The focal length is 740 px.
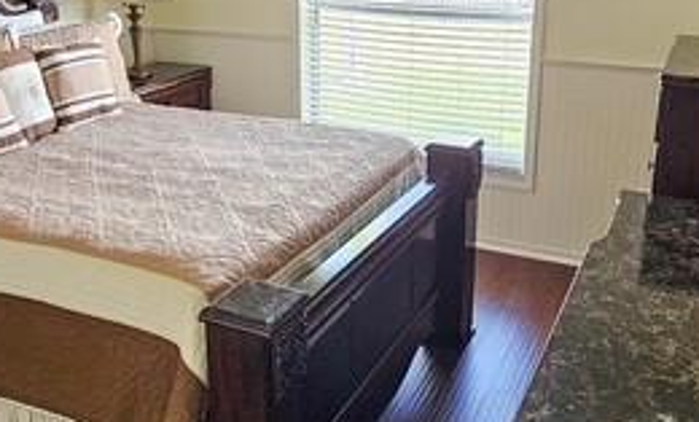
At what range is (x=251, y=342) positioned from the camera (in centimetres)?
161

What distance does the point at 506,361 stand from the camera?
2.99m

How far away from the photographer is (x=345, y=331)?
7.03 feet

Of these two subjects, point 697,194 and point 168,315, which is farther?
point 697,194

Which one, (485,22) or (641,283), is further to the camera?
(485,22)

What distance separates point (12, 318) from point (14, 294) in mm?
66

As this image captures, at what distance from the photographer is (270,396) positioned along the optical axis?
1664 millimetres

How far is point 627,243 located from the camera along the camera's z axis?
189cm

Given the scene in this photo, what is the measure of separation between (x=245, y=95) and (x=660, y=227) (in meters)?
2.81

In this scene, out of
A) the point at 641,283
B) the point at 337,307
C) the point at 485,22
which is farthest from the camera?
the point at 485,22

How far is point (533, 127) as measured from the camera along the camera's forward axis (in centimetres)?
370

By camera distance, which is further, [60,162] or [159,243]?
[60,162]

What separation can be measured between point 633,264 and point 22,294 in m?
1.51

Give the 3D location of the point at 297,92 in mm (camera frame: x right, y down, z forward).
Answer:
(-306, -690, 4184)

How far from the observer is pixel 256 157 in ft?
8.78

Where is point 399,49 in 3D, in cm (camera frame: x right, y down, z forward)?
(26, -88, 393)

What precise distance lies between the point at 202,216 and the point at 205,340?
21.1 inches

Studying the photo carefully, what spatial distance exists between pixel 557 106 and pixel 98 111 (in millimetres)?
2162

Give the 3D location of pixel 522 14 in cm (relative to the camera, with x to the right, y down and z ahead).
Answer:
(84, -97, 358)

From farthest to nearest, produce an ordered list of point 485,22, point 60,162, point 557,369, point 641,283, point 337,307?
1. point 485,22
2. point 60,162
3. point 337,307
4. point 641,283
5. point 557,369

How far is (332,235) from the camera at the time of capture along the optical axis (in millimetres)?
2237

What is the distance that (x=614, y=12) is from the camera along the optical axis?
340 centimetres

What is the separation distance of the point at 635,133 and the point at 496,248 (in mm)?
912
